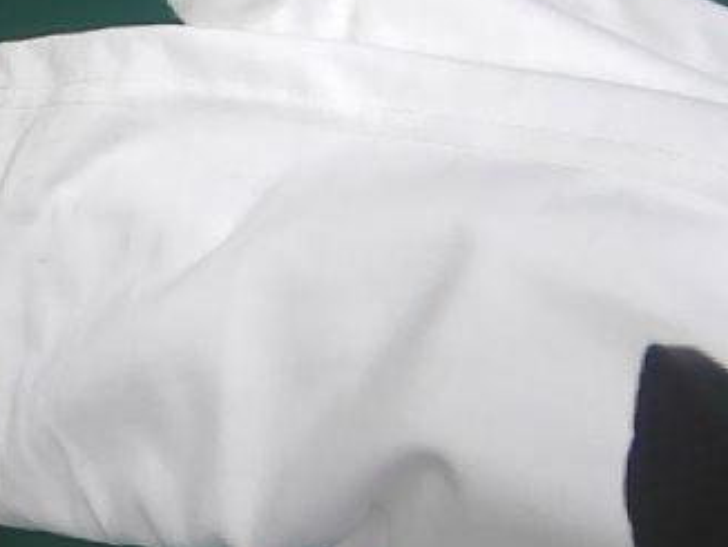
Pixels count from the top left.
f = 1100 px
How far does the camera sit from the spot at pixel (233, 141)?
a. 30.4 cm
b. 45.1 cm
a
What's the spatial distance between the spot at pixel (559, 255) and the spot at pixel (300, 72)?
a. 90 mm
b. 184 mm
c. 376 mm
a
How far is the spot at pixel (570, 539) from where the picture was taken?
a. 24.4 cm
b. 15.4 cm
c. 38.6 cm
a
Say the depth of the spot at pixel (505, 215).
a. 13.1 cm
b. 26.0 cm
b
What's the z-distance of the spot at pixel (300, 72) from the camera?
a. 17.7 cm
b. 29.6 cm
b
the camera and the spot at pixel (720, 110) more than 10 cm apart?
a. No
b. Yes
b
